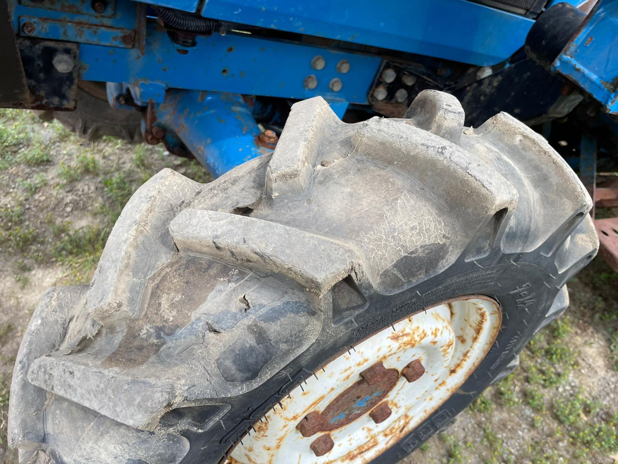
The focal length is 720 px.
Input: What's the distance from my viewpoint to the worn tractor tire at pixel (98, 116), in metres? Just the number.
Output: 1.45
Input: teleop here, will the black rubber hose at pixel (185, 21) fit between the pads at 0.052 m open?
Output: yes
